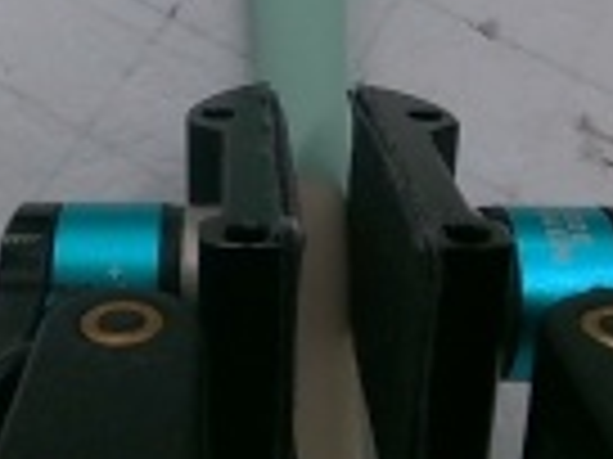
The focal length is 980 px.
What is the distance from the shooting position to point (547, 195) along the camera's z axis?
12.0 cm

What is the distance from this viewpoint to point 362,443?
0.308 feet

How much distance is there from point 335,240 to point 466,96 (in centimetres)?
3.6

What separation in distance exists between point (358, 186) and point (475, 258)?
0.022m

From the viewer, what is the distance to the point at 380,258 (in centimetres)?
8.7

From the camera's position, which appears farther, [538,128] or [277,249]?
[538,128]

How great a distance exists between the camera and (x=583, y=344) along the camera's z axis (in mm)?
71

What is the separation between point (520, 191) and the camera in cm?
12.0

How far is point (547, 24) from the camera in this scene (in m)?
0.129

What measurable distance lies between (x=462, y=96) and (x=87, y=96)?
0.047m

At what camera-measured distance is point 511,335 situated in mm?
78

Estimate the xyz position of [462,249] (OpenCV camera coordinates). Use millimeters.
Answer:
(11, 1, 74)

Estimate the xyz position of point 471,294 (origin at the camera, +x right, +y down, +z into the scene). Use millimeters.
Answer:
(12, 5, 75)

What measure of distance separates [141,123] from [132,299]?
51 mm

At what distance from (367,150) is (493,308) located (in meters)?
0.023

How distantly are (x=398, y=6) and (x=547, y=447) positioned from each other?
7.1cm

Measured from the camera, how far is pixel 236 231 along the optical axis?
0.075 m

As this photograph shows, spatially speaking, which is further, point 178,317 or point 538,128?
point 538,128

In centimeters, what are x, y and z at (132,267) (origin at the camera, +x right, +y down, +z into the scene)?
(-1.4, 0.3, 7.9)

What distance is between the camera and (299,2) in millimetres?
124
